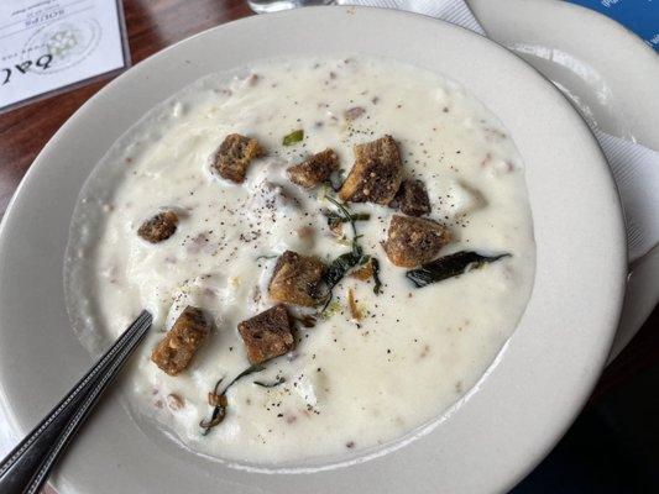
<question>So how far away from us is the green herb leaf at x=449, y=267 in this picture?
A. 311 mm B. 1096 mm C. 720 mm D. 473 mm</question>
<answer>A</answer>
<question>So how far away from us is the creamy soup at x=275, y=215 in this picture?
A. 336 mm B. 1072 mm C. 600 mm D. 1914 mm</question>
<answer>A</answer>
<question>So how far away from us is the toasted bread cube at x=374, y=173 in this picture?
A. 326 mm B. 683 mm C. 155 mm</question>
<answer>A</answer>
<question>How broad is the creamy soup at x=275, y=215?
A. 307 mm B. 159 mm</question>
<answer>B</answer>
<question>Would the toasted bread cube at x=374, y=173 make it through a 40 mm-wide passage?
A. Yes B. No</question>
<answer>A</answer>
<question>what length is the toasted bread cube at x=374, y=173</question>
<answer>24 mm.</answer>
